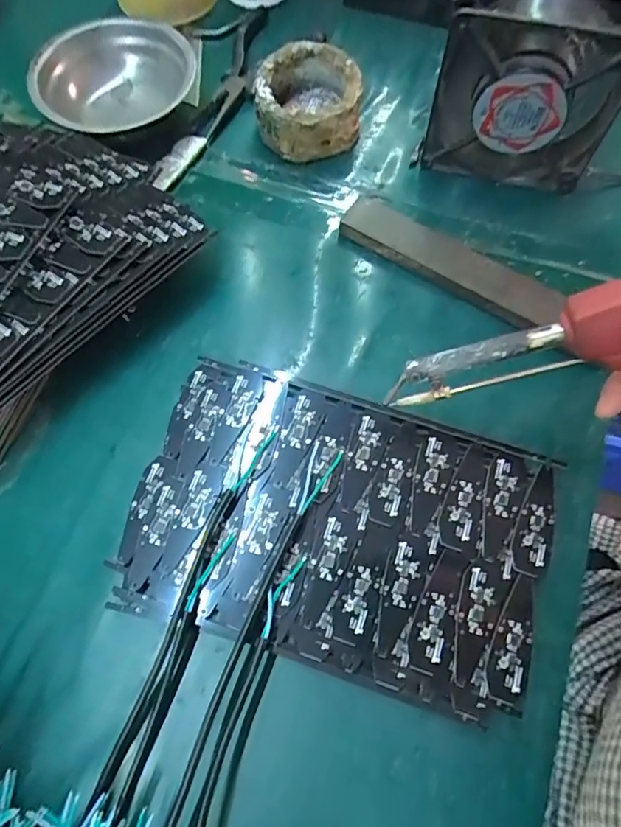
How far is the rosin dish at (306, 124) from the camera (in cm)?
42.3
